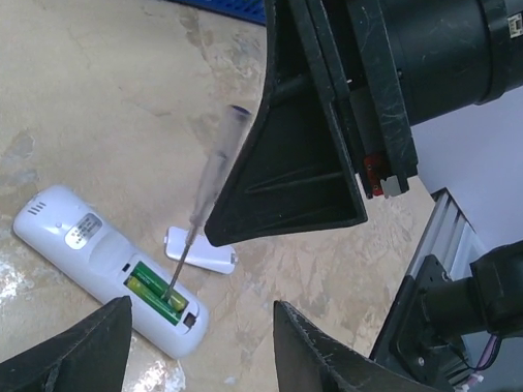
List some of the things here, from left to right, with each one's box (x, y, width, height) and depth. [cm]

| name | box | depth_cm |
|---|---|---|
| white remote control | [13, 185, 196, 174] | 24.1 |
| green battery | [125, 275, 56, 50] | 26.0 |
| green battery | [130, 262, 58, 50] | 26.5 |

